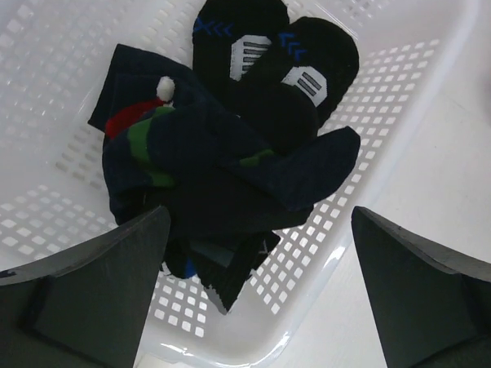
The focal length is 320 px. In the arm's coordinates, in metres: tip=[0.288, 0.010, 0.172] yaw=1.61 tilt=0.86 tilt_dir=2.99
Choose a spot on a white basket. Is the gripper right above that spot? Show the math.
White basket: pixel (64, 23)
Going straight down, the gripper lands at: (236, 195)
Error right in the image ≈ -0.114 m
Error up in the image ≈ 0.119 m
Image right, in the arm's axes = (cos(yaw), sin(yaw)) = (cos(1.61), sin(1.61)) = (-0.039, 0.999)
Image up, in the arm's axes = (-sin(yaw), cos(yaw)) = (-0.999, -0.039)
Move = error right × image right + error up × image up = -0.114 × (-0.039, 0.999) + 0.119 × (-0.999, -0.039) = (-0.114, -0.119) m
New position = tip + move = (0.288, 0.010) + (-0.114, -0.119) = (0.174, -0.109) m
Length of the move = √((-0.114)² + (-0.119)²) = 0.165 m
Lined up (within 0.02 m)? 0.165 ≥ 0.02, so no
